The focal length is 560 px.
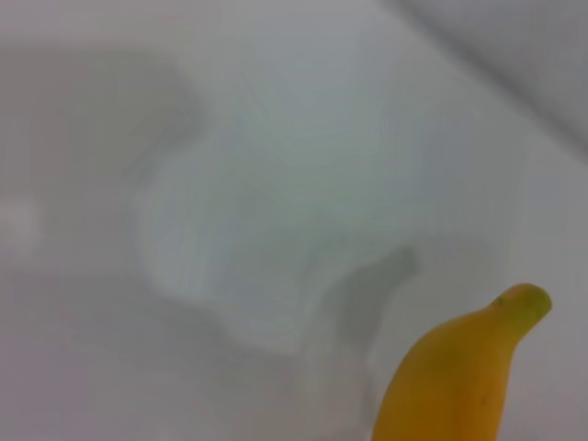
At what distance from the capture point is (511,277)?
28.0cm

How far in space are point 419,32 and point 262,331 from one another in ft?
0.546

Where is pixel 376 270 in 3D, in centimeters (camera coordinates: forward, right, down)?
(24.5, 3.9, 2.1)

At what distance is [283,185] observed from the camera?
0.754 ft

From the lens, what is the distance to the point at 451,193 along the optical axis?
26.5 cm

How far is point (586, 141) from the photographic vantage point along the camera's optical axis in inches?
12.55

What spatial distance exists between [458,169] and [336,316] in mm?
96

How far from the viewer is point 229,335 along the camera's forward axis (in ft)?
0.703

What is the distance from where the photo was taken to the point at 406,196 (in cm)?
25.4

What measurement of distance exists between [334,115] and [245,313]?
0.095 m

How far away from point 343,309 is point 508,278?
0.096m

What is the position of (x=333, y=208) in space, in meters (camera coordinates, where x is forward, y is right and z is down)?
(0.239, 0.020, -0.006)

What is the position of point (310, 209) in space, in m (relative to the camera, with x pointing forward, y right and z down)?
(0.234, 0.009, -0.005)

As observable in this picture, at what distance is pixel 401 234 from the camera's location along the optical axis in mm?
253

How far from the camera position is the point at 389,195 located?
0.827 ft

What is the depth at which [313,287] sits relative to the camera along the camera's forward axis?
231 mm

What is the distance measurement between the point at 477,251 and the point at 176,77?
6.30 inches

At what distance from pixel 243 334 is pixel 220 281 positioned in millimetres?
23
